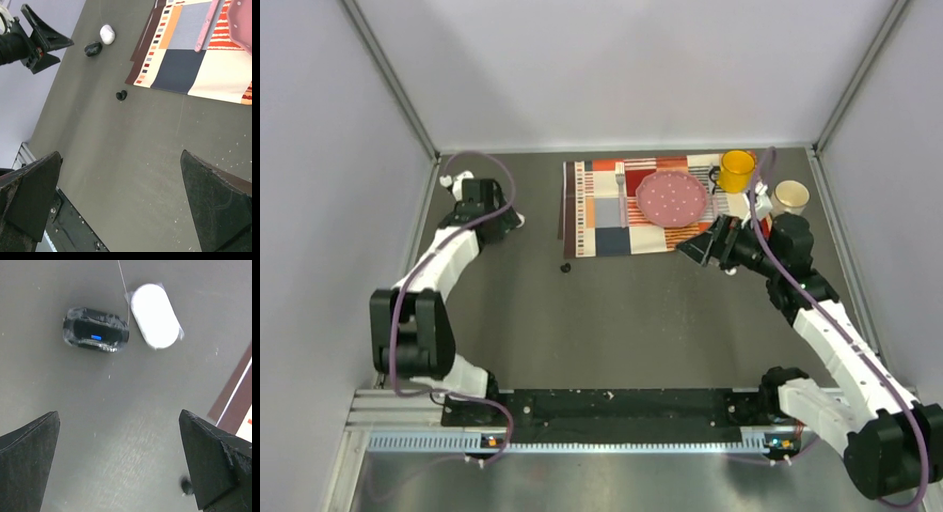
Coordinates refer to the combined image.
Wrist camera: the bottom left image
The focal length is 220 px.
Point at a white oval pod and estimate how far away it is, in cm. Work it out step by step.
Location: (156, 315)
Endpoints: (141, 286), (168, 346)
Span in pixels = sqrt((168 - 141)^2 + (346 - 286)^2) = 66 px
Real span: about 6.8 cm
Depth = focal length * real span / span in pixels = 220 * 6.8 / 66 = 22.7 cm
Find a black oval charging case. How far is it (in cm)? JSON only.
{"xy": [96, 336], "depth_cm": 21.5}
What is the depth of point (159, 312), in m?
0.22
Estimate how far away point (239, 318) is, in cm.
26.4
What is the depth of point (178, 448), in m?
0.27
